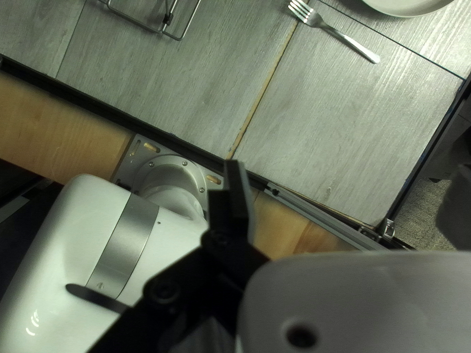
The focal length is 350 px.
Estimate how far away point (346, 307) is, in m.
0.069
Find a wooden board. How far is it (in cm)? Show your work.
Location: (350, 113)
Opposite edges: (272, 79), (418, 158)
Size in the image = √((418 - 272)² + (158 - 79)²) = 166 px
True size ≈ 30.0 cm
Depth = focal length × true size / size in the image = 350 × 30.0 / 166 = 63.3 cm
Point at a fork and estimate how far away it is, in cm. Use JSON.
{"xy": [304, 15], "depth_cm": 56.2}
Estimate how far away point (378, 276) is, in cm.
7.5
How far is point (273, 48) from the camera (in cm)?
57.1
